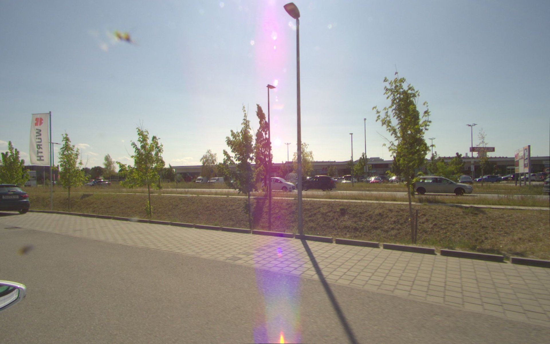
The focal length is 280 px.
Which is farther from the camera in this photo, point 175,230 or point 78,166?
point 78,166

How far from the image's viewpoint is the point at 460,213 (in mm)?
11842

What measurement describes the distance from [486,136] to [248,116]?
105 feet

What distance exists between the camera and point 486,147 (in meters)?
32.6

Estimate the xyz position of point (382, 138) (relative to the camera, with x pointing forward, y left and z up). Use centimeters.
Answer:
(1101, -419, 148)

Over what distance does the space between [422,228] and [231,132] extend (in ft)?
31.6

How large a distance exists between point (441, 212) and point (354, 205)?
12.8 feet

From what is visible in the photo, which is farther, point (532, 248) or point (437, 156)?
point (437, 156)

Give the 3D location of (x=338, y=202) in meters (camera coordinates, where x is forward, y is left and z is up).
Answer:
(15.62, -3.51, -1.33)

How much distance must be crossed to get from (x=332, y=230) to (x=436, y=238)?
437 cm

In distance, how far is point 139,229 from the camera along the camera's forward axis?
883 cm

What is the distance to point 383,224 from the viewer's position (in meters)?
12.7

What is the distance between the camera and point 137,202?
2160 centimetres

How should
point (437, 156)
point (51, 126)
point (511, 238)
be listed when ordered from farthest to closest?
point (437, 156)
point (51, 126)
point (511, 238)

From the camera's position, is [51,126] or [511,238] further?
[51,126]

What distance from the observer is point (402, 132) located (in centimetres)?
981

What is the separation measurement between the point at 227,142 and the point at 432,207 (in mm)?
9837

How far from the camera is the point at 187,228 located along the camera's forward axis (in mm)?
8957

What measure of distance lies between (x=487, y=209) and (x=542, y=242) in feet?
13.9

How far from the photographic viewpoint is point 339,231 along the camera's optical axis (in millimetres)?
13318

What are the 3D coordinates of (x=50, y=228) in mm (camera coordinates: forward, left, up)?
(8808, 7044, -1553)

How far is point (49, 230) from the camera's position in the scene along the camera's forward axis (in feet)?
27.8

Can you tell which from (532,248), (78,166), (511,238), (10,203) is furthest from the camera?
(78,166)
